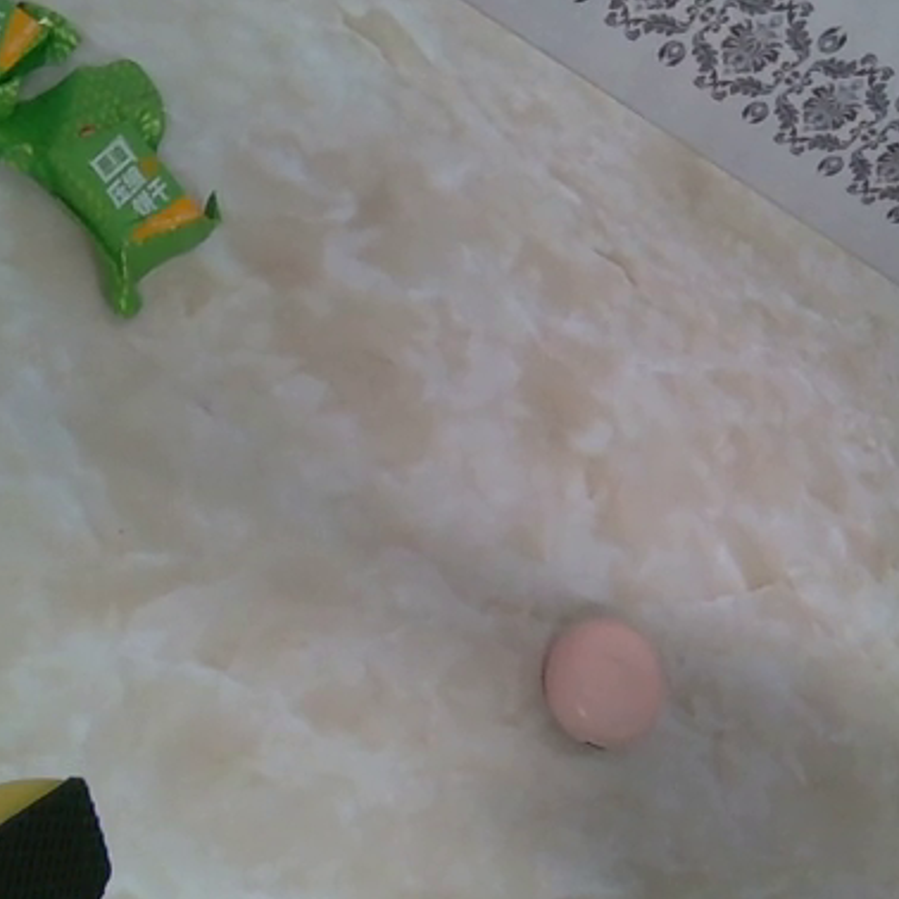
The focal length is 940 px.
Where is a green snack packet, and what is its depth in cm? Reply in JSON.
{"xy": [86, 139], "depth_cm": 31.5}
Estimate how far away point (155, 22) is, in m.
0.37
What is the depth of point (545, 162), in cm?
47.0
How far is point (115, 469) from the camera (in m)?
0.30
